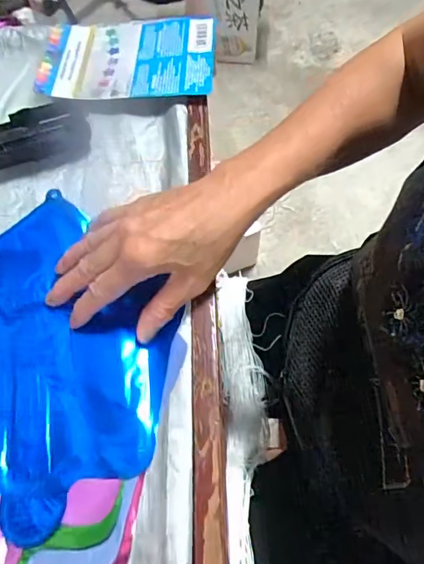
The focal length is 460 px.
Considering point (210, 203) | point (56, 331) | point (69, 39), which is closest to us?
point (210, 203)

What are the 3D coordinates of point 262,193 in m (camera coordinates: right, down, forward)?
(0.037, -0.066, 0.337)

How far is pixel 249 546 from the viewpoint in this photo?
0.48 metres

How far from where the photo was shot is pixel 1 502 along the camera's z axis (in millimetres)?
320

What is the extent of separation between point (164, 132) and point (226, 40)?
3.845 ft

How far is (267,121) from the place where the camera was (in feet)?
4.71

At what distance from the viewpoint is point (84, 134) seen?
1.510ft

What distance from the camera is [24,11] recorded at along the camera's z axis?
1.48 m

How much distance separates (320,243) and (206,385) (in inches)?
38.32

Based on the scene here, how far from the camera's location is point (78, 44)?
0.49 m

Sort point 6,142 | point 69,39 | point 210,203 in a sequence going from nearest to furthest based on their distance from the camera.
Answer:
point 210,203, point 6,142, point 69,39

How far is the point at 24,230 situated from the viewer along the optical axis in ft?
1.36

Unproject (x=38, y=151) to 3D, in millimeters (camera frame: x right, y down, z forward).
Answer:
(-170, -128, 452)

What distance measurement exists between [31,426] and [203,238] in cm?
19.0

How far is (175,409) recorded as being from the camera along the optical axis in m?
0.34

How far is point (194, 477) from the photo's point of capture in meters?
0.31

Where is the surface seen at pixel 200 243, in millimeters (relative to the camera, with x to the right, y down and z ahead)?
(-8, -28, 331)

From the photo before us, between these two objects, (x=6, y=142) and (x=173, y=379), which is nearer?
(x=173, y=379)

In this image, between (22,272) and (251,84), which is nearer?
(22,272)

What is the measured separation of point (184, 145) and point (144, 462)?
0.28m

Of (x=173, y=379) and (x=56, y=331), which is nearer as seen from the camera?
(x=173, y=379)

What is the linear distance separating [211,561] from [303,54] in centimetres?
162.2

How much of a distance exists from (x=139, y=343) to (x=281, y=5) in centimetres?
167.4
